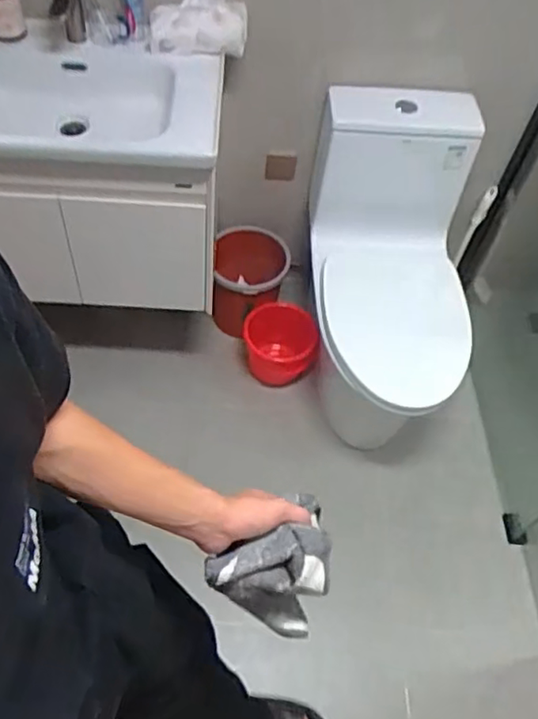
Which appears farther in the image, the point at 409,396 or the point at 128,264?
the point at 409,396

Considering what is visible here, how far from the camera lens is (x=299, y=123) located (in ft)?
5.53

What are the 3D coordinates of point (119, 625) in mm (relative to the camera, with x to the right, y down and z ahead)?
(-133, 236, 566)

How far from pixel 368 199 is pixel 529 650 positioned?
1201 millimetres

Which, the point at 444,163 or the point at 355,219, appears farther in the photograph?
the point at 355,219

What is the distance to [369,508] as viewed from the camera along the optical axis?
177.8 centimetres

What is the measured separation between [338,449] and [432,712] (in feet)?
2.27

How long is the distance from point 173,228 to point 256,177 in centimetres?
55.5

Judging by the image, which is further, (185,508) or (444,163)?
(444,163)

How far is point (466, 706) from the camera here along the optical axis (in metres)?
1.53

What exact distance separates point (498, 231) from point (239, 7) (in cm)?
120.1

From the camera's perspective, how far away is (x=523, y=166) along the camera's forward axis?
1942 millimetres

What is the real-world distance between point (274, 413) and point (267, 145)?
2.647ft

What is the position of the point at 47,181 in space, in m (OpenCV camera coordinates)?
(-0.465, -0.372, 1.279)

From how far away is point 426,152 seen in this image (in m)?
1.59

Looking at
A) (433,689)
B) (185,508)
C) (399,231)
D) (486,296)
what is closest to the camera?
(185,508)

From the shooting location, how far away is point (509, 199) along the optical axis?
79.12 inches

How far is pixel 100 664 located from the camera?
0.53 metres

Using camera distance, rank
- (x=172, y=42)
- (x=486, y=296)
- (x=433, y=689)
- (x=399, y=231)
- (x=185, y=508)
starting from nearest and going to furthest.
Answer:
(x=185, y=508)
(x=172, y=42)
(x=433, y=689)
(x=399, y=231)
(x=486, y=296)

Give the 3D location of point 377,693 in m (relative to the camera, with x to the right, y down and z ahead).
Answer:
(0.257, 0.792, 1.549)

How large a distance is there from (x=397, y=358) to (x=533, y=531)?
61.3 cm

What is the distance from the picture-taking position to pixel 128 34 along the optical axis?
138.6cm

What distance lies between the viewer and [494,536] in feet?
5.50
